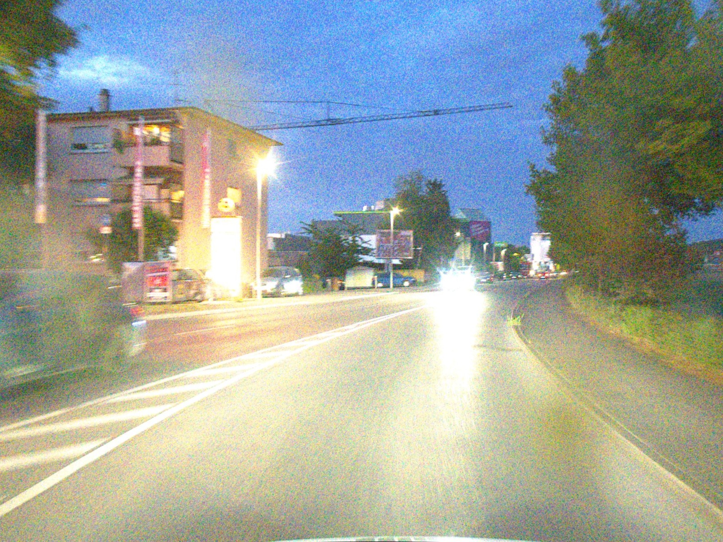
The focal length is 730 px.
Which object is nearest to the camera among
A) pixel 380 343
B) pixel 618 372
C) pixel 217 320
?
pixel 618 372

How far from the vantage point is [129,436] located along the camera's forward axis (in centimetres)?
632

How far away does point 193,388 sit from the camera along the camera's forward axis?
29.4ft

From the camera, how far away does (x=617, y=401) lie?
25.2 ft

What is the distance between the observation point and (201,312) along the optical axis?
24.5m

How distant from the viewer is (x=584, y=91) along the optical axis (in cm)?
1299

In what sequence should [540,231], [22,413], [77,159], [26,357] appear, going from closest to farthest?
[22,413] → [26,357] → [77,159] → [540,231]

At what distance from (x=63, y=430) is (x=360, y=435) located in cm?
267

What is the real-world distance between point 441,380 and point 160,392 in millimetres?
3649

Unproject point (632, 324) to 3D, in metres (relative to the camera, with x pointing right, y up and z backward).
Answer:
(5.25, -1.00, -14.06)

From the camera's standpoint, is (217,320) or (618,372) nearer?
(618,372)

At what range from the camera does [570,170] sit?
31751 mm

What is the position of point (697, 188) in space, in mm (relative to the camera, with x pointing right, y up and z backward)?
(5551, 1299, -11931)

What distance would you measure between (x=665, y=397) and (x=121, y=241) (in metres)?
30.0

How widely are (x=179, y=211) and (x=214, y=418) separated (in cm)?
3489

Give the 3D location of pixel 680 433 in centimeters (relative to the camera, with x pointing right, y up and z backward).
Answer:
(275, -134, -625)

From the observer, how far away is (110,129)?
4220 centimetres

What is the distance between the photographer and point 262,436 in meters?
6.54

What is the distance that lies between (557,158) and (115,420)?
28.0 m

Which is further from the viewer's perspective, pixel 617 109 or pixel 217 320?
pixel 217 320

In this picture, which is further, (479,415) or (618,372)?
(618,372)

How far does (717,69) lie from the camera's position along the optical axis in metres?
10.1

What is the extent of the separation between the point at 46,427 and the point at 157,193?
3961 centimetres
